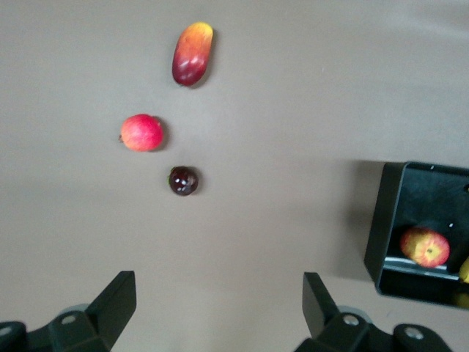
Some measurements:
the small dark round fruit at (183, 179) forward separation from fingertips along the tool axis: 0.402 metres
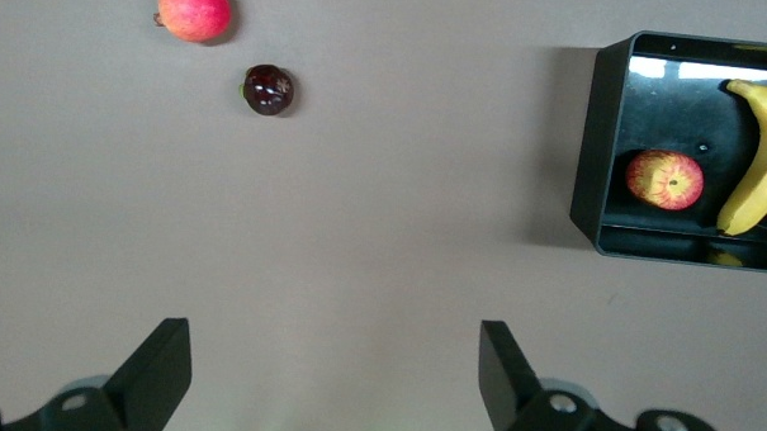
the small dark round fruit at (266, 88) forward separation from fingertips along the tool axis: 0.420 metres
